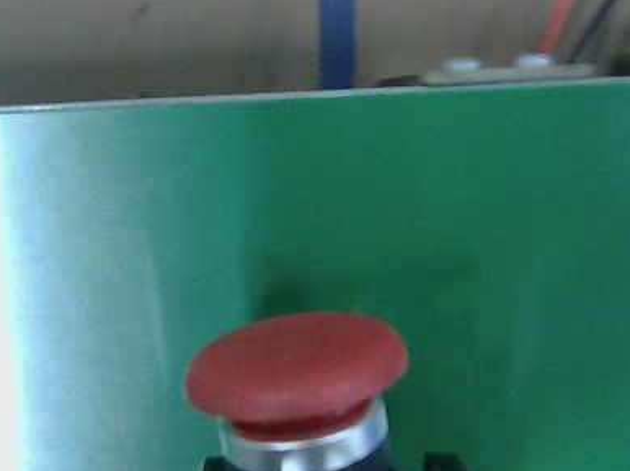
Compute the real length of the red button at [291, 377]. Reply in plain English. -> In real life, the red button at [291, 377] is about 0.040 m long.
